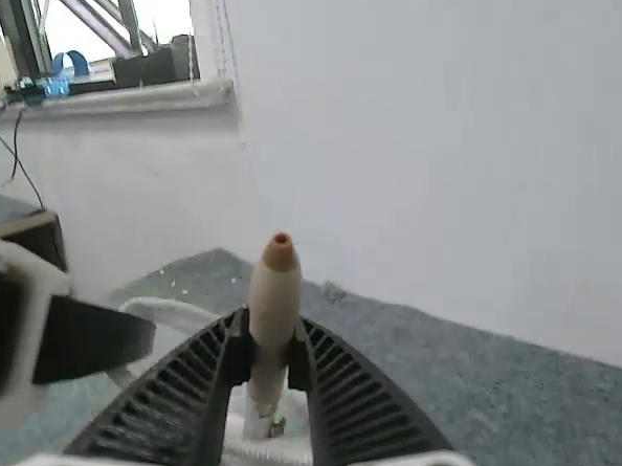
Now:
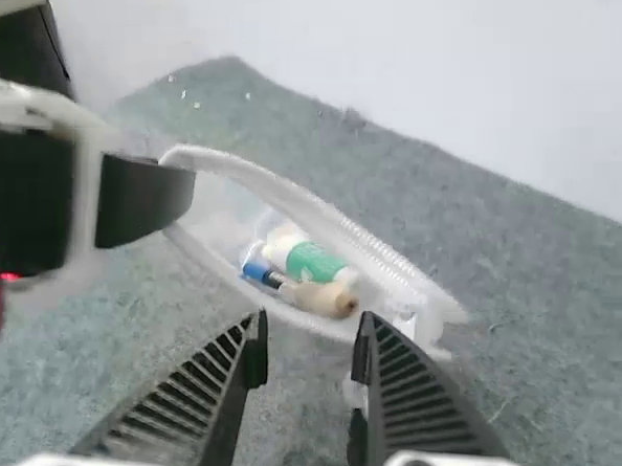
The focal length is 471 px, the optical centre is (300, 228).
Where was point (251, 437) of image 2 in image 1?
out of view
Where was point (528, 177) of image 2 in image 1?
[508, 329]
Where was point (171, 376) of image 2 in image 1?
on the gripper
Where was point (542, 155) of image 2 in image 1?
[516, 306]
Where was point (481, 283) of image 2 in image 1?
[479, 438]
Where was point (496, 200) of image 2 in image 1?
[480, 352]
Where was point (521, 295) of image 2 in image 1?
[524, 447]
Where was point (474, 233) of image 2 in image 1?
[464, 385]
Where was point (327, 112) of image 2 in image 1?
[308, 286]
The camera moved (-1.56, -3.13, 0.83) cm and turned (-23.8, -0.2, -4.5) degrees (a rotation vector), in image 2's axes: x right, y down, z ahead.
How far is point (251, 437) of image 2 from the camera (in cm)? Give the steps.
In image 1: out of view, so can't triangulate
Depth ≈ 28.6 cm
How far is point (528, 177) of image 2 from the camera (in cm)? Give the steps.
In image 1: (508, 329)
Lens distortion: small
Without the rotation = (508, 329) rotated by (23.8, 0.2, 4.5) degrees = (507, 147)
Shift in y = 147 − 177 = -30 px
Pixels from centre = 147 − 228 = -81 px
Depth = (focal length × move down − pixels from centre × move ahead) / shift = (471 × (-3.13) − (-81) × 0.83) / (-30) = (-1474.23 − (-67.23)) / (-30) = -1407 / (-30) = 46.9 cm
